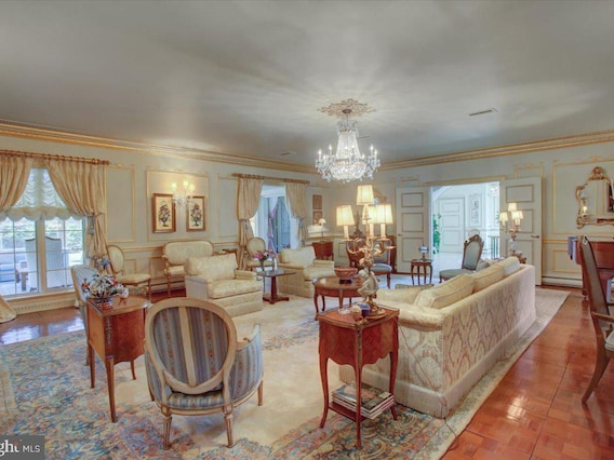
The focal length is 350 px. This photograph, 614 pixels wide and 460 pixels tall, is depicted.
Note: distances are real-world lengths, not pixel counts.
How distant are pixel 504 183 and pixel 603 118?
2.18m

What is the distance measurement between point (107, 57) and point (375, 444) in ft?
12.2

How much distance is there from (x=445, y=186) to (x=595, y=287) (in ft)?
18.9

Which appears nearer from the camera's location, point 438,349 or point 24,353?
point 438,349

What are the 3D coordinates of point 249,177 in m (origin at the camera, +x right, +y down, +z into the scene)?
(-1.33, -1.21, 8.09)

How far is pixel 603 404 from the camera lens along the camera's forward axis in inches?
97.3

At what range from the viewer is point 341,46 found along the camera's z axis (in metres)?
2.91

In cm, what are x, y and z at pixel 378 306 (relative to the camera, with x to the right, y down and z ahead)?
(51, 54, 246)

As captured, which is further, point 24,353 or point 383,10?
point 24,353

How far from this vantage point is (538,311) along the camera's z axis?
4.91 m

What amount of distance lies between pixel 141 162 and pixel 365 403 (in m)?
6.04

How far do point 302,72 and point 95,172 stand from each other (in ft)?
14.5

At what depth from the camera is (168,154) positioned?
6892 mm

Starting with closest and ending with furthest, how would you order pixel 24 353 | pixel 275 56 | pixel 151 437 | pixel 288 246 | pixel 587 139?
pixel 151 437 → pixel 275 56 → pixel 24 353 → pixel 587 139 → pixel 288 246

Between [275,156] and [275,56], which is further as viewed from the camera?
[275,156]

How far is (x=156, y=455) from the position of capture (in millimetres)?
2098

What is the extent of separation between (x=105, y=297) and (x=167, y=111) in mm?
2817

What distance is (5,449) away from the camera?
2.19m

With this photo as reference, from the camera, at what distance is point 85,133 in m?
5.71

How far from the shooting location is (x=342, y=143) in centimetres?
488

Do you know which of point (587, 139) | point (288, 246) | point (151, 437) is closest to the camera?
point (151, 437)

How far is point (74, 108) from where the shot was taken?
4.49 meters

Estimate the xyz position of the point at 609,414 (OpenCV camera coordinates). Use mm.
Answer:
(2081, 1269, 2348)
